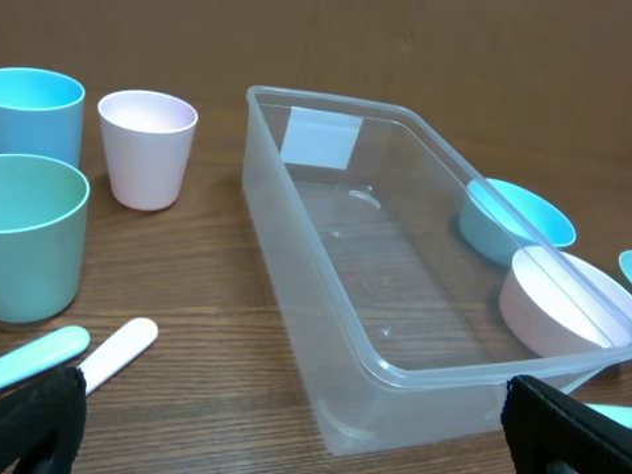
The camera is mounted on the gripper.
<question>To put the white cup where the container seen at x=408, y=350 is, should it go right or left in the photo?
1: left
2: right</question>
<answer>2: right</answer>
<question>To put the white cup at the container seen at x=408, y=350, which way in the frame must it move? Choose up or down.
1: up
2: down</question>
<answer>2: down</answer>
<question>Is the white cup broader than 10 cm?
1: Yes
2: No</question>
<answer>2: No</answer>
